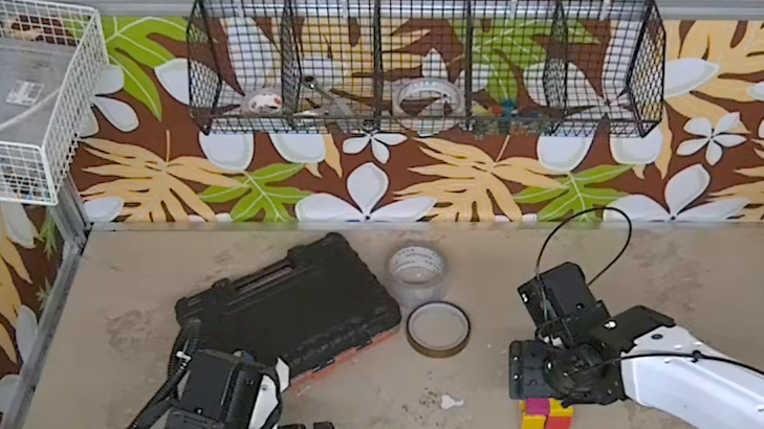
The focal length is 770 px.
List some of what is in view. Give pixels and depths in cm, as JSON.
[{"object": "metal jar lid ring", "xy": [432, 322], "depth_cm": 110.5}]
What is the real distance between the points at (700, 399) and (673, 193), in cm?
70.5
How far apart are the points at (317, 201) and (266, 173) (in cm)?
9.0
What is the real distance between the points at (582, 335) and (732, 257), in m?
0.634
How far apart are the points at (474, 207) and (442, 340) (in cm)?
27.2
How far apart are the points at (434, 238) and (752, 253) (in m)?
0.504
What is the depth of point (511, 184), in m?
1.195
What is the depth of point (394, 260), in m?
1.144
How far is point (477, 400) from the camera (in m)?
1.030
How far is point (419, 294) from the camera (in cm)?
111.9
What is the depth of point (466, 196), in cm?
122.4
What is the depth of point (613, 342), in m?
0.671
